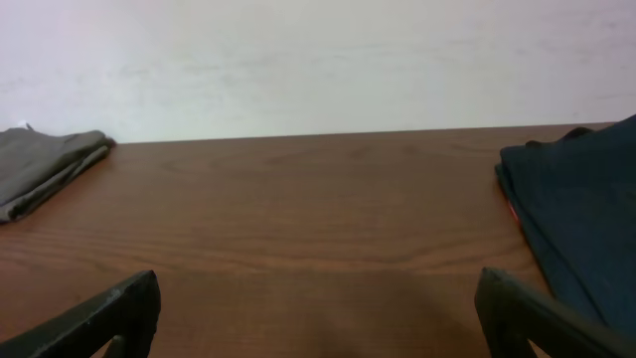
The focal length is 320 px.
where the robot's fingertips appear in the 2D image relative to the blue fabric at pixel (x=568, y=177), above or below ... below
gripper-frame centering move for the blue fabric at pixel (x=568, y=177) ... right: 0.302 metres / down: 0.087 metres
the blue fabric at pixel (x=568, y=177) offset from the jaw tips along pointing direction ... 0.278 metres
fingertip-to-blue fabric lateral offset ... right: 0.302 metres
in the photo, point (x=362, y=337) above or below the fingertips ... below
